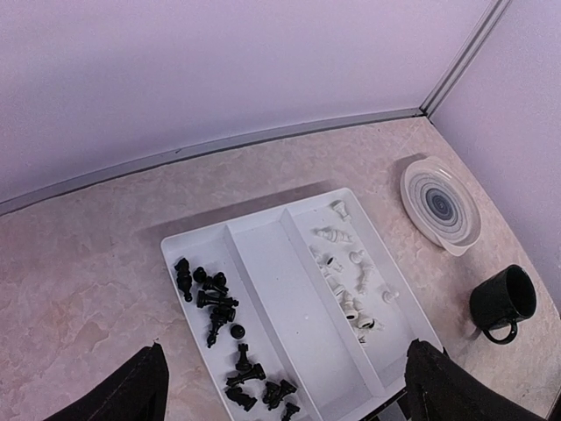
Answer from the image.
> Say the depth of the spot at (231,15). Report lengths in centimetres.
31.0 cm
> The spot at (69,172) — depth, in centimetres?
37.0 cm
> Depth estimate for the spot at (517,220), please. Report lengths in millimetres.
612 mm
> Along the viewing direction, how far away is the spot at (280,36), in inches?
14.6 in
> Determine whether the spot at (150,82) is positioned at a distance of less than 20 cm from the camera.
no
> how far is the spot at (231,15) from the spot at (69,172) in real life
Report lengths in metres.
0.306 m
